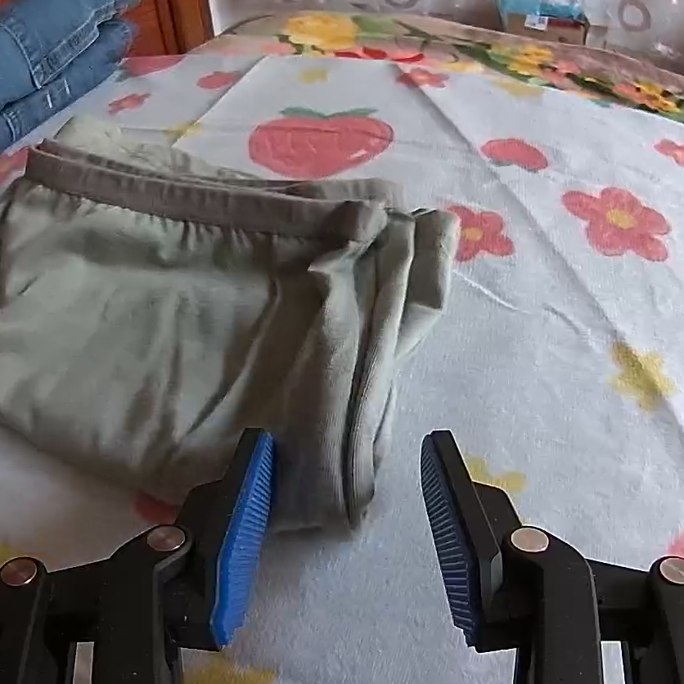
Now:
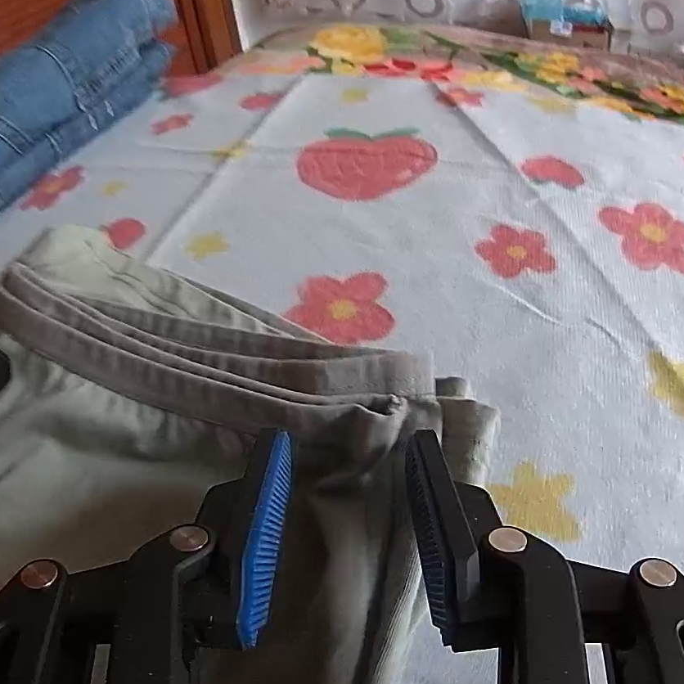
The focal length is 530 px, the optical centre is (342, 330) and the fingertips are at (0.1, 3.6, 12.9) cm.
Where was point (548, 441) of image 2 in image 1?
[499, 435]
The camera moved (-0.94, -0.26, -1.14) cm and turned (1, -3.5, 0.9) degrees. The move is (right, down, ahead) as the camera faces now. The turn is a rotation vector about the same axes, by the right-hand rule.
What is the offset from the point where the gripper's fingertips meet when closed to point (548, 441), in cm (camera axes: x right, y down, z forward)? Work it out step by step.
Same point in image 1: (499, 435)
Lens distortion: too large to triangulate
Estimated depth ≈ 15.2 cm
Right of the camera ≈ 6.4 cm
Down from the camera ≈ 3.4 cm
Offset = (right, down, depth) - fingertips = (6.4, 3.4, 15.2) - (0.1, 3.6, 12.9) = (6.3, -0.2, 2.3) cm
Would the fingertips close on that exact spot? no
